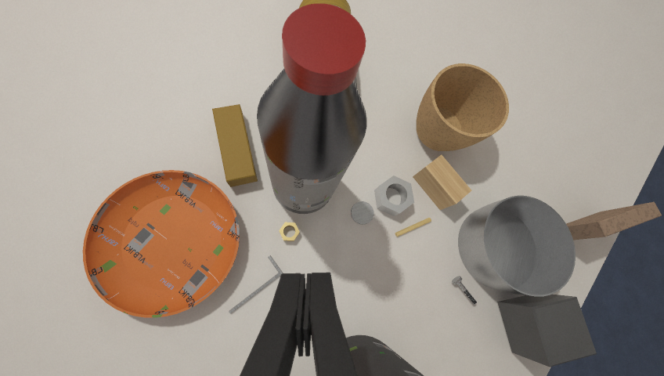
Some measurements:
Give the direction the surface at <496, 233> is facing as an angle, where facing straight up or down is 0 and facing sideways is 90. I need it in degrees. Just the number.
0
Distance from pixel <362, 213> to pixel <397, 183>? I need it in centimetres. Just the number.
4
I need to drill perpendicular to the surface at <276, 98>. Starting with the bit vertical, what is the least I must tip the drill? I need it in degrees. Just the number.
66
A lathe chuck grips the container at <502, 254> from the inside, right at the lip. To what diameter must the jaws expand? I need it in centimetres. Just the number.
8
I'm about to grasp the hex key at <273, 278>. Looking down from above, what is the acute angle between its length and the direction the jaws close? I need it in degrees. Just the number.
36
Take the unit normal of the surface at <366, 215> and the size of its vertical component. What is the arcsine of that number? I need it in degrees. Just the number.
90
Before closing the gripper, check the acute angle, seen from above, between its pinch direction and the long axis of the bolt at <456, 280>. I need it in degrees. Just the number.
54
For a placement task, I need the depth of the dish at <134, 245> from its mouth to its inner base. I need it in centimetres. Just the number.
2
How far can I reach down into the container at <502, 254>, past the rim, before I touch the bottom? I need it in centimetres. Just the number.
4
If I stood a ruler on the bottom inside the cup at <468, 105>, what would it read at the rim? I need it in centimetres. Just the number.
6
